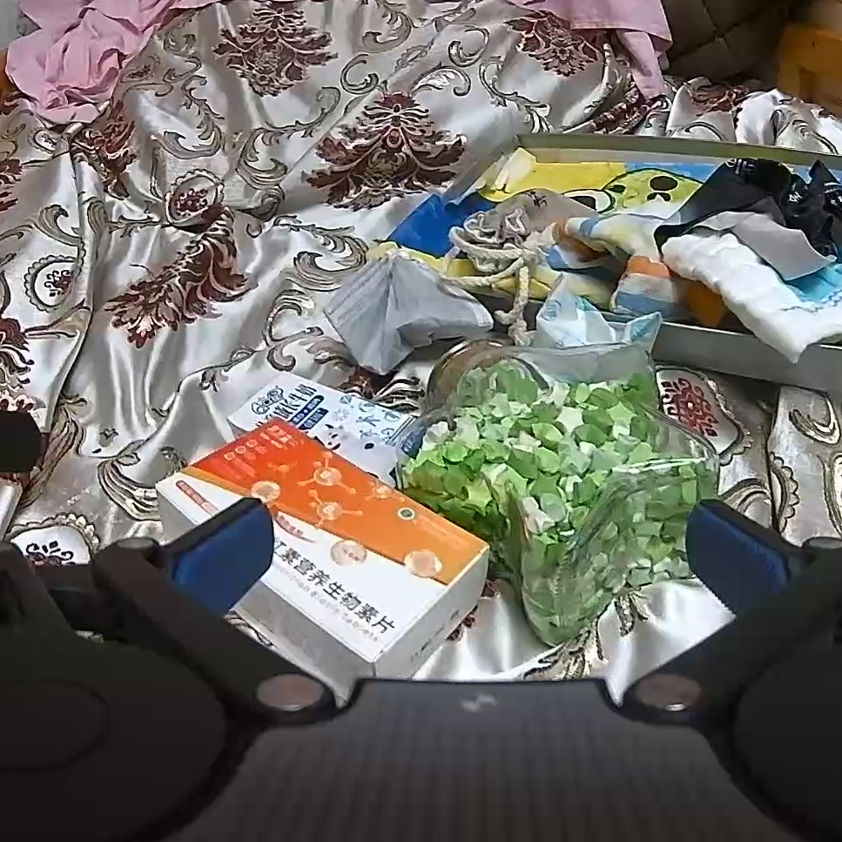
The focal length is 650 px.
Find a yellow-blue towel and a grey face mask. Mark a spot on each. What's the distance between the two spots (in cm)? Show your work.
Yellow-blue towel: pixel (644, 283), depth: about 37.3 cm
Grey face mask: pixel (395, 311), depth: about 39.6 cm
Offset in the image plane: about 15.0 cm
Depth offset = 39.6 - 37.3 = 2.3 cm
Straight-line distance = sqrt(offset in the image plane^2 + depth offset^2) = sqrt(15.0^2 + 2.3^2) = 15.2 cm
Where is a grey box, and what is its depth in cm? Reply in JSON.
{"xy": [770, 354], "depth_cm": 34.1}
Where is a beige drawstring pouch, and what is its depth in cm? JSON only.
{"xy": [508, 232], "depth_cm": 40.9}
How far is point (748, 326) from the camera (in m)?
0.34
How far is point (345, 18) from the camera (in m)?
0.76
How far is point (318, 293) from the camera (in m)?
0.49
